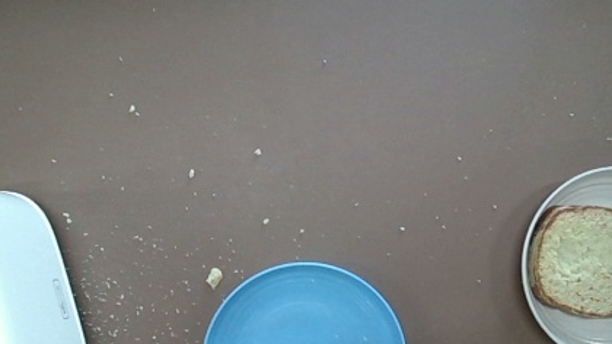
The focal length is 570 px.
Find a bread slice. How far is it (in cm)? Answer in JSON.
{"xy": [598, 260], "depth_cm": 55.4}
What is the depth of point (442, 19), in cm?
57.0
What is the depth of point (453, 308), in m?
0.572
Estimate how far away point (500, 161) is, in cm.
57.4
